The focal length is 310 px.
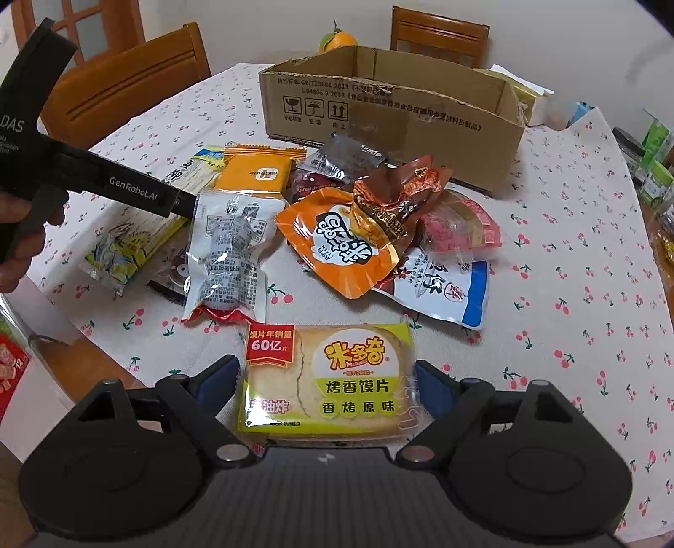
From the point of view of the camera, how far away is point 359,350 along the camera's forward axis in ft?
0.483

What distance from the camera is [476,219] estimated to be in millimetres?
189

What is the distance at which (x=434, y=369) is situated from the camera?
0.127 meters

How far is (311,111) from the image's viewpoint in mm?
267

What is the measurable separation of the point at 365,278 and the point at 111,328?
171 mm

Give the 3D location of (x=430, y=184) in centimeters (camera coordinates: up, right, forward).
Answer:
(7.2, 7.1, 19.9)

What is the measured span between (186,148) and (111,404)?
1.069 feet

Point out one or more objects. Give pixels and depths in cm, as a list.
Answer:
- white vacuum pack (230, 253): 18.3 cm
- green-and-yellow toasted bun slice packet (329, 380): 13.9 cm

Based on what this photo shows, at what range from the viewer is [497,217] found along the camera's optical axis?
0.786 feet

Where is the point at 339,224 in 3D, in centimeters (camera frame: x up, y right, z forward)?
(4.2, 0.9, 20.1)

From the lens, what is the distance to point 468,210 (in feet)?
0.636

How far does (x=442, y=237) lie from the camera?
18.1 centimetres

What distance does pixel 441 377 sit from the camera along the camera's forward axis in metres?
0.116

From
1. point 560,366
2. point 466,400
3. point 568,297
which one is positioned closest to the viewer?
point 466,400

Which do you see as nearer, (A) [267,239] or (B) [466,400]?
(B) [466,400]

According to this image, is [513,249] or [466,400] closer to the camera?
[466,400]

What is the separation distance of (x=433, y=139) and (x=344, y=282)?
161 millimetres

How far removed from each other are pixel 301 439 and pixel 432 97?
10.06 inches
